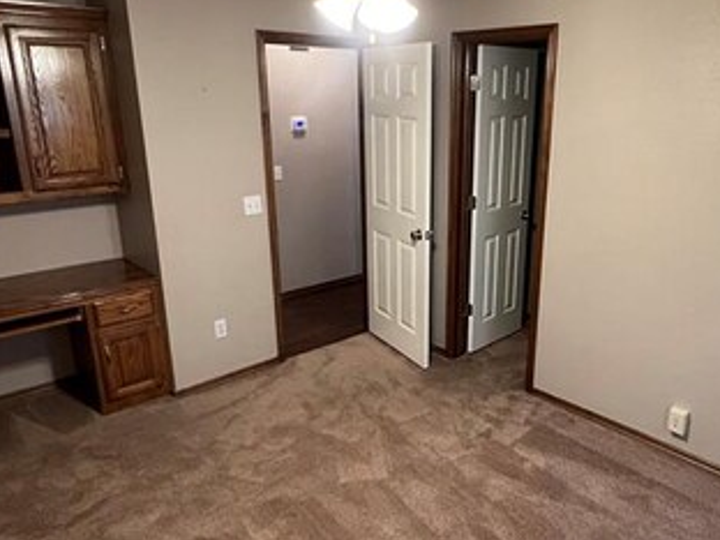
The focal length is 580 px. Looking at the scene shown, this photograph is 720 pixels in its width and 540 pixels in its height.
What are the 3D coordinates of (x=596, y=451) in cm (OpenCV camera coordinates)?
(118, 90, 275)

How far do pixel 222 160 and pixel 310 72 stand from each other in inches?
70.2

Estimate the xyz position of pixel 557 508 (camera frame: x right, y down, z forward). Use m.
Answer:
(0.85, 1.02, 2.38)

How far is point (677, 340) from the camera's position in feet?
8.42

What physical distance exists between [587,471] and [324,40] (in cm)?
280

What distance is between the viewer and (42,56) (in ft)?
9.77

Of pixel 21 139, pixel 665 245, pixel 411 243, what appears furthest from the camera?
pixel 411 243

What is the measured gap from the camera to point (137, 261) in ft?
11.6

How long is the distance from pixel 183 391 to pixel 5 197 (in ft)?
4.46

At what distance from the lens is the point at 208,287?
3.47 m

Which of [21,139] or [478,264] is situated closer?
[21,139]

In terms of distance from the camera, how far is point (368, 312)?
14.4 feet

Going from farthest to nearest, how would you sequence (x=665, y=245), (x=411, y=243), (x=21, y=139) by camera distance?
(x=411, y=243) > (x=21, y=139) > (x=665, y=245)

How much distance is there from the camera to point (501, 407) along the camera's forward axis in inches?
126

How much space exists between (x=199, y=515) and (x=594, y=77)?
103 inches

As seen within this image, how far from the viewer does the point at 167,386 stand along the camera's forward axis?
3471 millimetres

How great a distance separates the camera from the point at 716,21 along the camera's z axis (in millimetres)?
2172

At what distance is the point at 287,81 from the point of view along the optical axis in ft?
15.3

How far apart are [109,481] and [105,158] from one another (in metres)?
1.64

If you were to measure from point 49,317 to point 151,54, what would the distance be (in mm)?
1409

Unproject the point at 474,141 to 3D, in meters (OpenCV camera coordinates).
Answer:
(0.70, -0.76, 3.39)

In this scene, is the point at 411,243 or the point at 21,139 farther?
the point at 411,243
